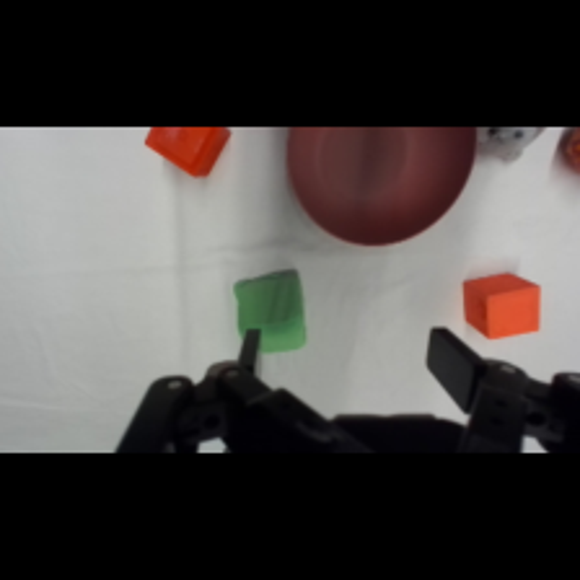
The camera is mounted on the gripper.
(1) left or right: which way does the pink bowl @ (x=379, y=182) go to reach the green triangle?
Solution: left
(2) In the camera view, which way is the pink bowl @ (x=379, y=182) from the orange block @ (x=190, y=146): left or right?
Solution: right
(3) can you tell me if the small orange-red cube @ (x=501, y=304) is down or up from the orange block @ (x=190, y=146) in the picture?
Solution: down
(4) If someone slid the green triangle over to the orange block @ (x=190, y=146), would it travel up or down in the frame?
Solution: up
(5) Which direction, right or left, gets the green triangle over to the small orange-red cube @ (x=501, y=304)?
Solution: right
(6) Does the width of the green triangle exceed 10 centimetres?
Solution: no
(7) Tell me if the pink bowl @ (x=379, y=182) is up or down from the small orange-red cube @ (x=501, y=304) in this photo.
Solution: up
